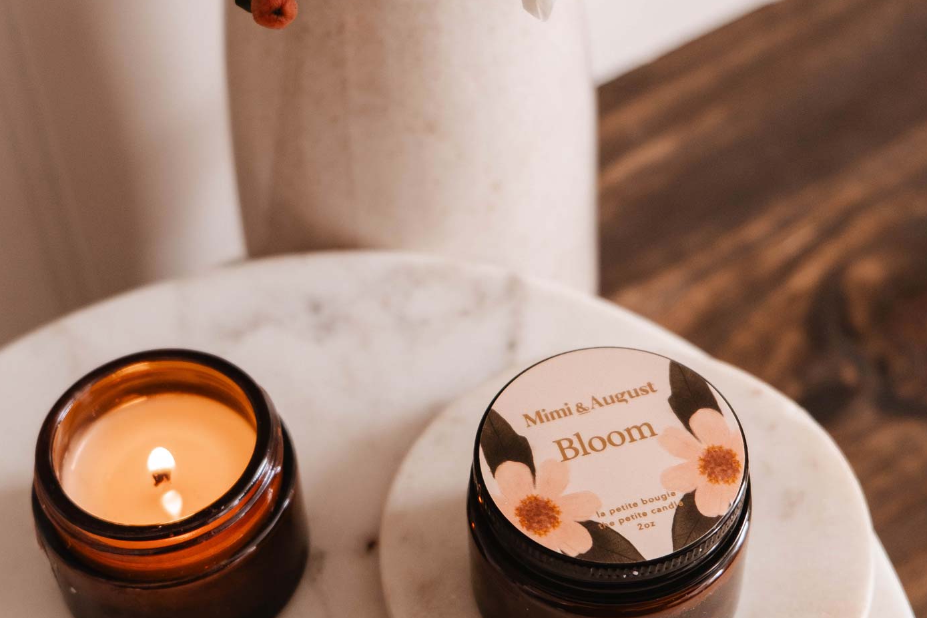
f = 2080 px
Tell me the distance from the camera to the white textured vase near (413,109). 52.4cm
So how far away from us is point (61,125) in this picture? 67.0cm
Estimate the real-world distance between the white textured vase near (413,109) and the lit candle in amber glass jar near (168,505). 11.8cm
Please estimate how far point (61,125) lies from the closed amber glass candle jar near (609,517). 29.5cm
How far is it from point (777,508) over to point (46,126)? 28.8cm
